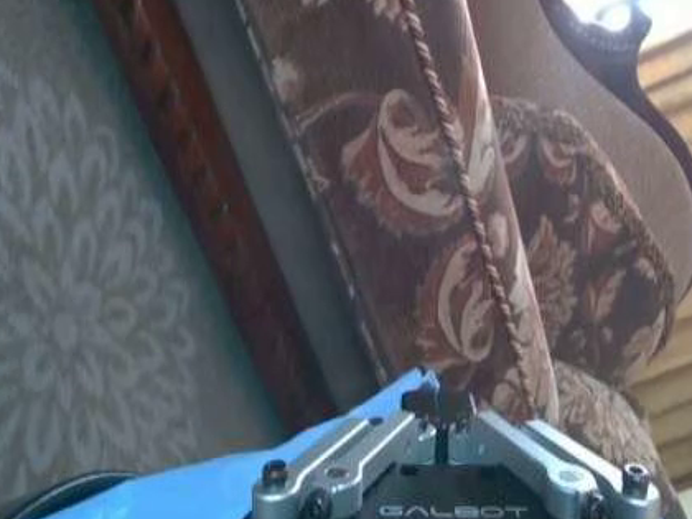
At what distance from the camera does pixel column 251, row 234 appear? Pixel column 251, row 234 appears at a camera distance of 703 millimetres.
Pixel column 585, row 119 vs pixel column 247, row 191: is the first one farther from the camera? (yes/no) yes
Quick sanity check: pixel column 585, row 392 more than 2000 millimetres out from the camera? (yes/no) no
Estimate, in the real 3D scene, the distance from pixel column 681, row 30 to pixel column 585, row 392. The real-world distance between pixel column 681, row 30 and pixel column 585, row 392 is approximately 1310 millimetres.
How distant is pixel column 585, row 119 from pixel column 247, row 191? distance from pixel column 247, row 191 to pixel column 585, row 119 is roughly 1152 millimetres
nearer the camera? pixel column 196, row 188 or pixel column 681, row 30 Of pixel column 196, row 188 and pixel column 681, row 30, the shallower in depth is pixel column 196, row 188.
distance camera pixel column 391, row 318 From where the picture was taken, pixel column 391, row 318 is about 634 millimetres away.
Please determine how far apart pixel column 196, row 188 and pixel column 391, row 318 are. The distance separating pixel column 196, row 188 and pixel column 391, row 318 is roughly 266 millimetres.
